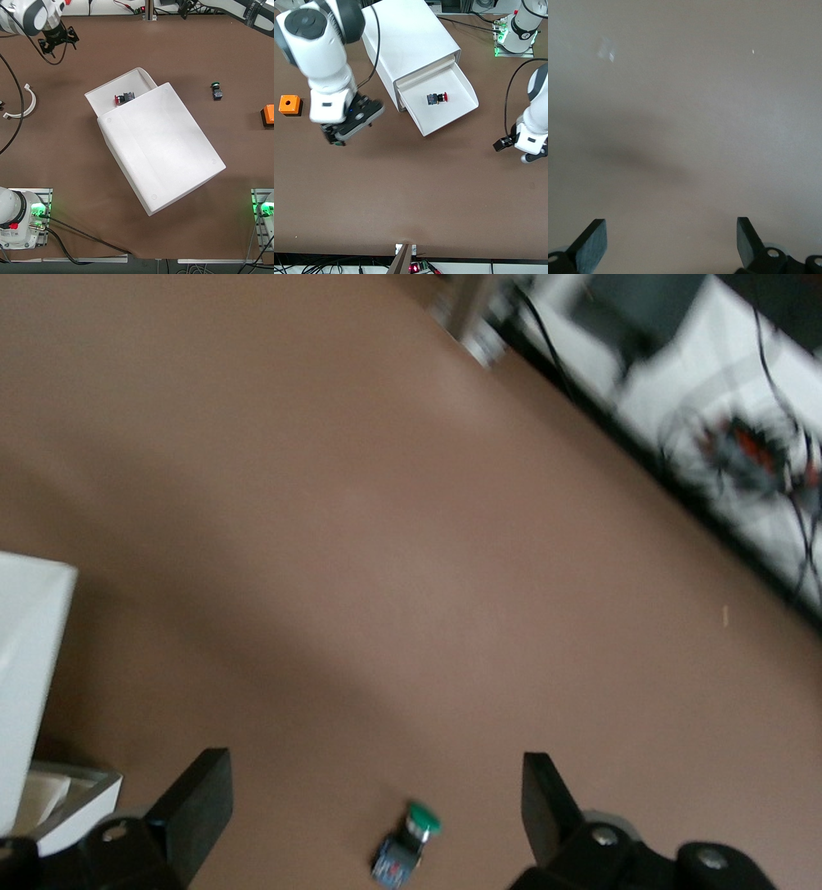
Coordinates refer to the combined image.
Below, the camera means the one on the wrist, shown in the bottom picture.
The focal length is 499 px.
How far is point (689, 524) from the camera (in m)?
0.564
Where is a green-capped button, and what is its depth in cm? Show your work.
Location: (408, 842)
Endpoints: (387, 835), (420, 857)
Apparent span = √((420 - 387)² + (857 - 835)²) = 40 px
Physical span ≈ 3.8 cm
Depth = focal length × physical span / apparent span = 499 × 3.8 / 40 = 47.4 cm
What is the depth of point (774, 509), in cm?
54.6
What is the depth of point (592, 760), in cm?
53.9
